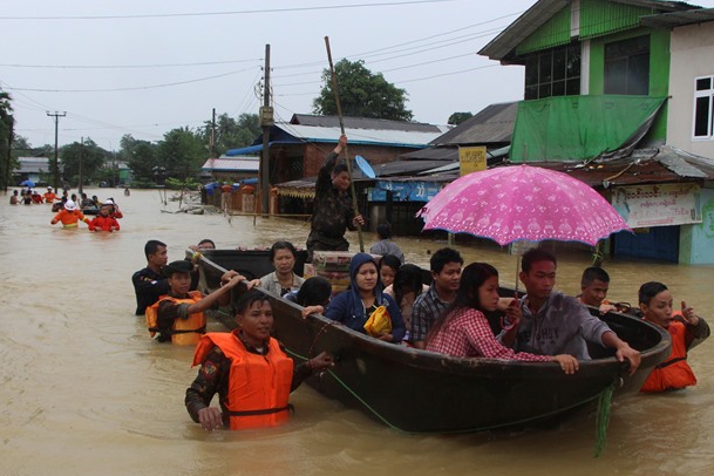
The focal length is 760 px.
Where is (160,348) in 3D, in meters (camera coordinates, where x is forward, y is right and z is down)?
(7.72, -1.96, 1.10)

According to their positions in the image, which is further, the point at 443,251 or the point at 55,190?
the point at 55,190

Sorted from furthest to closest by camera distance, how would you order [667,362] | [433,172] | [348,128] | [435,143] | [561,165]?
1. [348,128]
2. [435,143]
3. [433,172]
4. [561,165]
5. [667,362]

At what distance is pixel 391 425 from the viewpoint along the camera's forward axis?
504cm

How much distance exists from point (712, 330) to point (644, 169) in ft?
20.7

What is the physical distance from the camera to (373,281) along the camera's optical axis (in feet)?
17.4

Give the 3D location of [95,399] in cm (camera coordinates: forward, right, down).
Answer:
(606, -204, 126)

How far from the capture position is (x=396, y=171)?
23120 millimetres

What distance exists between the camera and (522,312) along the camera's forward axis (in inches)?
189

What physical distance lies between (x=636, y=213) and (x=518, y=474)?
11517 millimetres

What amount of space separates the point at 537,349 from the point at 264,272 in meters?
5.68

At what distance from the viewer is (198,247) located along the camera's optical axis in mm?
9777

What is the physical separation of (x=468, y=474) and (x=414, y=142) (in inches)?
1116

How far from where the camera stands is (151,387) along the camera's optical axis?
6.41m

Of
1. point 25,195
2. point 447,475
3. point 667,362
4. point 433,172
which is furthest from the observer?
point 25,195

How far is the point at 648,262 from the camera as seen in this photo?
1585 centimetres

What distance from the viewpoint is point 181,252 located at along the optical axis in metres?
18.2

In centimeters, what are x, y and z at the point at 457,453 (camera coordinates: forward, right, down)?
(457, 61, 129)

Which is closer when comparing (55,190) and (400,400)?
(400,400)

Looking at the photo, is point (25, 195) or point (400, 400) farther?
point (25, 195)

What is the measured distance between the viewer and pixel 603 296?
5682 mm

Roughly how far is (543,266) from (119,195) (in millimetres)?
61658

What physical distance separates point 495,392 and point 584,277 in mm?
1919
